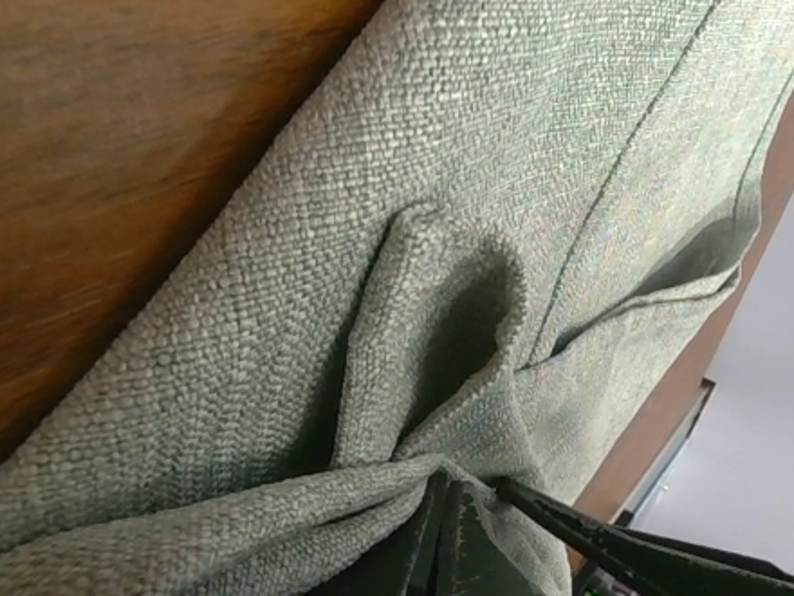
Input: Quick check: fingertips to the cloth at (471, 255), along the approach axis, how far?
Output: 0.9 centimetres.
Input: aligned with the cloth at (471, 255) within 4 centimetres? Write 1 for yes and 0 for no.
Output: 0
